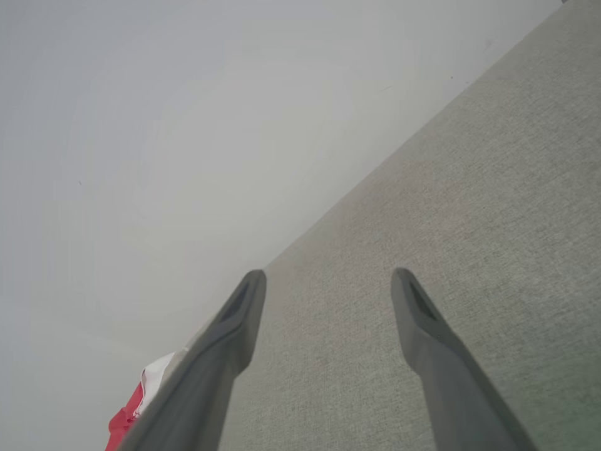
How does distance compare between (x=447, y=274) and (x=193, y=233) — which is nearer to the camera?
(x=447, y=274)

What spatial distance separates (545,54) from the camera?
0.811 ft

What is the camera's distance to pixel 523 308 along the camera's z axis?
0.154m

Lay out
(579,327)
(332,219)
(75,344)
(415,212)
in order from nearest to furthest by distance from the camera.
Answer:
(579,327) → (415,212) → (332,219) → (75,344)

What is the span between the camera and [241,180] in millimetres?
594

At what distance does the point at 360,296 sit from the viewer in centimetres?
26.0

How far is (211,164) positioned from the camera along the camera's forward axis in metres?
0.582

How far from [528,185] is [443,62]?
1.143ft

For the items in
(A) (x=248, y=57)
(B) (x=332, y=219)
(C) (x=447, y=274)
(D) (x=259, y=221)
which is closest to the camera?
(C) (x=447, y=274)

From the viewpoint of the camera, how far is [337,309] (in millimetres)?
277

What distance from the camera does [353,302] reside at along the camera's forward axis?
0.861 feet

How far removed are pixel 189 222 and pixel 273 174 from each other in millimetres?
218

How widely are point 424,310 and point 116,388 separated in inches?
49.88

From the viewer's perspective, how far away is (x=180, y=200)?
633mm

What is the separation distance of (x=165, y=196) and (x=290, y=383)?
0.480 m

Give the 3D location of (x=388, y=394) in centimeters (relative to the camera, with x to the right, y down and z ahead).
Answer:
(5.6, 10.9, 19.4)

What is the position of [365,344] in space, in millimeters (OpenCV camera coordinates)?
(49, 89, 229)

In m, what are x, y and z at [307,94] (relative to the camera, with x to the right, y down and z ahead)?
(0.011, -0.210, 0.495)

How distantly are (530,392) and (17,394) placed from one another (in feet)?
4.155

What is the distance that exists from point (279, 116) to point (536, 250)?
44.0cm

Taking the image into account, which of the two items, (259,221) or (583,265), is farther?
(259,221)

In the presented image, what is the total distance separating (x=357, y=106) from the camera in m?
0.497

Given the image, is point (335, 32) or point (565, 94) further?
point (335, 32)
